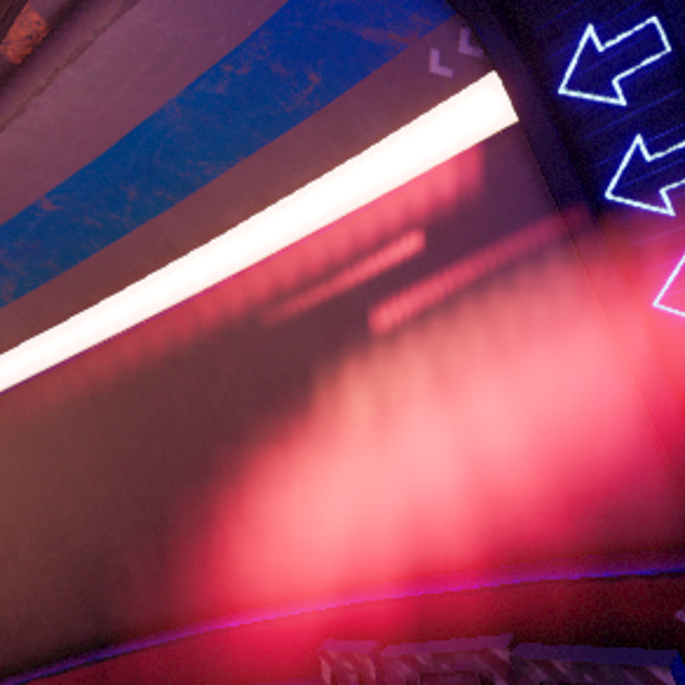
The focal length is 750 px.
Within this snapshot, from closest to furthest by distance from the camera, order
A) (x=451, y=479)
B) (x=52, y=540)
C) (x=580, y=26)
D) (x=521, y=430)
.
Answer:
(x=580, y=26)
(x=521, y=430)
(x=451, y=479)
(x=52, y=540)

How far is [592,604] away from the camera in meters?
11.1

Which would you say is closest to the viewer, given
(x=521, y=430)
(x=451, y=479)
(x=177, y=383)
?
(x=521, y=430)

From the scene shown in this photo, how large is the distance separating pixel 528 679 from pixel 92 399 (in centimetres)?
1077

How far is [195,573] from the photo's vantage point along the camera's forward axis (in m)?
16.9

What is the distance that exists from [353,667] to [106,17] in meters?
10.9

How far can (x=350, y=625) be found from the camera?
14364 mm

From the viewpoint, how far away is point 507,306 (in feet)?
36.0

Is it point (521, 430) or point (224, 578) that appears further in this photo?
point (224, 578)

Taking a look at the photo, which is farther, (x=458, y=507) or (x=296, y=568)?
(x=296, y=568)

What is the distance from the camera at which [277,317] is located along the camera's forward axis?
45.7 ft

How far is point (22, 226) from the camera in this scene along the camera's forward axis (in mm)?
14567

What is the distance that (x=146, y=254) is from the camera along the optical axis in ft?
47.8

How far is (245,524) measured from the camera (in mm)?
15868

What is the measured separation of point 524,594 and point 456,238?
5634 millimetres

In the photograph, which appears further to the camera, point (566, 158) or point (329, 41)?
point (329, 41)

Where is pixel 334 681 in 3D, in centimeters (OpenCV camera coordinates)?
(-7, 588, 1386)

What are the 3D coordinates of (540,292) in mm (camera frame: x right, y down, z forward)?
(2871, -754, 10535)

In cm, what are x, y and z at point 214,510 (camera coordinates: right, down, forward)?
(-256, 338, 1621)

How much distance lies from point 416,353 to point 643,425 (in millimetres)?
3769

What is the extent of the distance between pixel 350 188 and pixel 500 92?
3246 millimetres

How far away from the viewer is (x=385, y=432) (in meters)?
13.3

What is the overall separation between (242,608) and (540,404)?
28.5ft
